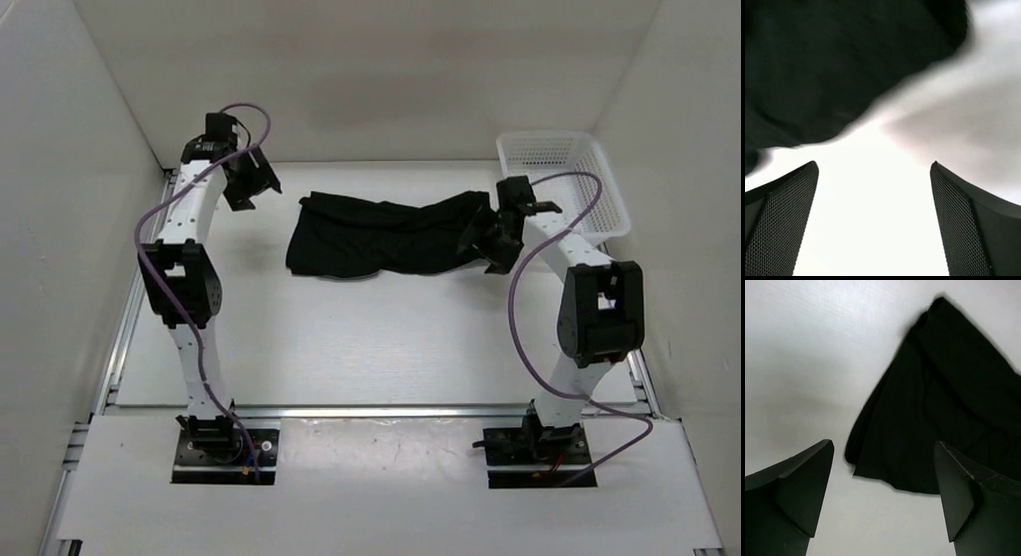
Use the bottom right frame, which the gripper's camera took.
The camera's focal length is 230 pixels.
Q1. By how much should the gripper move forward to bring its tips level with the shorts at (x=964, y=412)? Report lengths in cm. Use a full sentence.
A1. Ignoring sideways offset, the shorts at (x=964, y=412) is ahead of the fingertips along the gripper's axis by 15.1 cm.

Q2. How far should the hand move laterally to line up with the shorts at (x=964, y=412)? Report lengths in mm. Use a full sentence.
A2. Measured left/right from the fingertips, the shorts at (x=964, y=412) sits 119 mm to the right.

